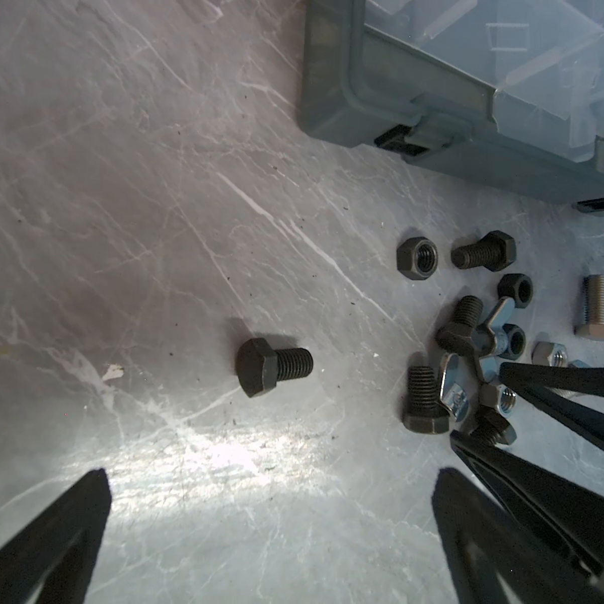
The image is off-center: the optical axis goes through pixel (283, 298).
Prompt: Suppose the camera sits at the origin with axes x right, y down, z forward. Where, in cm, is the black hex nut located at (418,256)?
Response: (8.5, -2.2, 19.9)

Prompt: Suppose the camera sits at the origin with axes x right, y down, z forward. Where, in cm, is the black hex bolt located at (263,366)?
Response: (-0.4, 2.7, 14.0)

Prompt: How many cm is the longer silver screw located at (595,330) from the camera along each axis? The axes are x right, y down, z forward; give signed x, y, z.
Response: (25.7, 2.6, 26.8)

